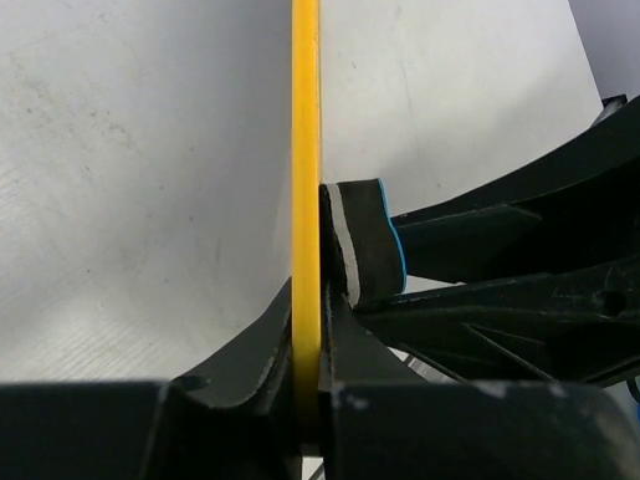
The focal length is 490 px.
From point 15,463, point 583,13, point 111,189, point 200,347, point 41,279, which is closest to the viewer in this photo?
point 15,463

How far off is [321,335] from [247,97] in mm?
257

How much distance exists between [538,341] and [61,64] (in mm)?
265

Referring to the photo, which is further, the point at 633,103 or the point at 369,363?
the point at 633,103

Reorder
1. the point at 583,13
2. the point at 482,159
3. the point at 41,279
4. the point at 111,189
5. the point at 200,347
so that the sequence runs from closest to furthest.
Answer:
the point at 41,279
the point at 111,189
the point at 200,347
the point at 482,159
the point at 583,13

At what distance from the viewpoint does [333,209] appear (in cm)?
14.3

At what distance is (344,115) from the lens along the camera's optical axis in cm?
37.4

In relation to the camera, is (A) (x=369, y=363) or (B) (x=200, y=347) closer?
(A) (x=369, y=363)

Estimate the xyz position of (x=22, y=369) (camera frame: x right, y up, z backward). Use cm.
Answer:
(-14.6, -6.4, -24.3)

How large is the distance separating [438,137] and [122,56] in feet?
0.90

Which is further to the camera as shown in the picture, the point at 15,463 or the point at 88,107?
the point at 88,107

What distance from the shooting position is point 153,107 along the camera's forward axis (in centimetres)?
28.7

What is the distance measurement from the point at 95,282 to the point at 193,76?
13.6 cm

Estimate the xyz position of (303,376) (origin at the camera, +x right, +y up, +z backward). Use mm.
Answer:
(-3, -26, -93)

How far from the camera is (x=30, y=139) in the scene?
24.9 cm

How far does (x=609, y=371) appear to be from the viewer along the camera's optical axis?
16.1cm

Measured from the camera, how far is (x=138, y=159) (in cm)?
28.1

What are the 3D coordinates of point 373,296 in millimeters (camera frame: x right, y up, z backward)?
(17, -18, -152)

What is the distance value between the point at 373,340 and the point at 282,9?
12.24 inches

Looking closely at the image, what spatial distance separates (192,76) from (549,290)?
0.798 feet

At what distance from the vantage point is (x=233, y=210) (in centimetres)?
31.5

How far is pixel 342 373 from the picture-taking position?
79 millimetres

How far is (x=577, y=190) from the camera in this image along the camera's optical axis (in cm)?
16.9
